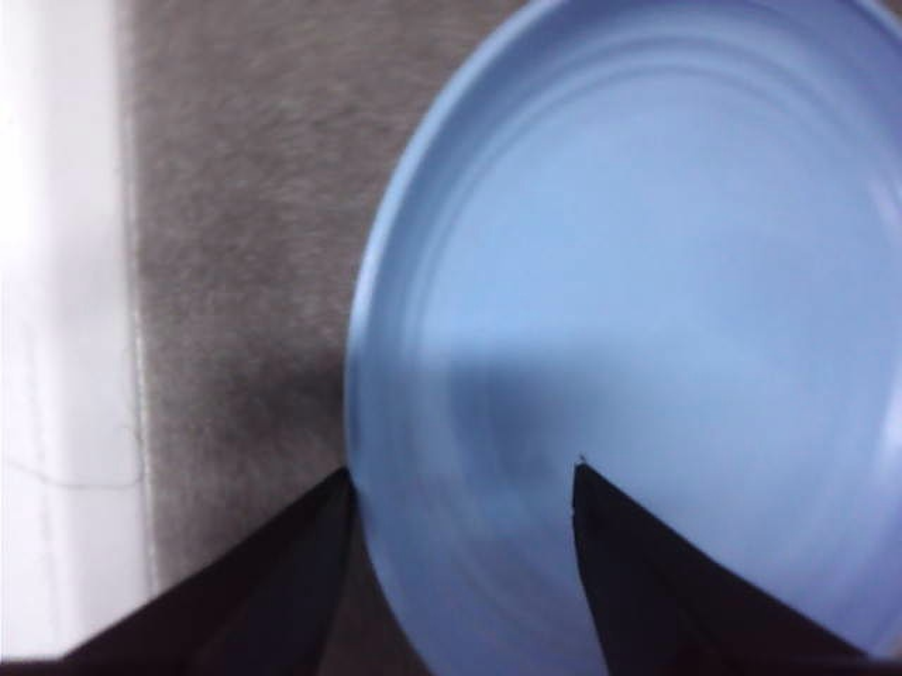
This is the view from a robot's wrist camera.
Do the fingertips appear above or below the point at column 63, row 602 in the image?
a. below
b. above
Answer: b
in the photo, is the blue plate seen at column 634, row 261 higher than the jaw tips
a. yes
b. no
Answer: a
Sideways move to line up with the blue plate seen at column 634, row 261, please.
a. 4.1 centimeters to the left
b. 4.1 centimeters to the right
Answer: b
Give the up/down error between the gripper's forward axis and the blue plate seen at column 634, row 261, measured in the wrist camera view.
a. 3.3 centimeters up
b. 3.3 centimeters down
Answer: a
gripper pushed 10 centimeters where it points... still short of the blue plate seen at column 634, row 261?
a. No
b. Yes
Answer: a
